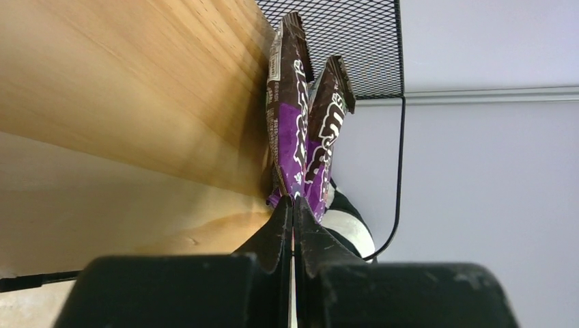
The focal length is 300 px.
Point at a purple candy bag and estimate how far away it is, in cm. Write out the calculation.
Location: (290, 76)
Edges: (266, 108), (307, 111)
Apparent span = √((307 - 266)² + (111 - 108)²) = 41 px
True span ≈ 2.3 cm
Distance = focal length × true span / apparent span = 300 × 2.3 / 41 = 16.8 cm
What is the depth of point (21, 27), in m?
0.074
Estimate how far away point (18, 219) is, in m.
0.076
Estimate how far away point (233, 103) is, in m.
0.163
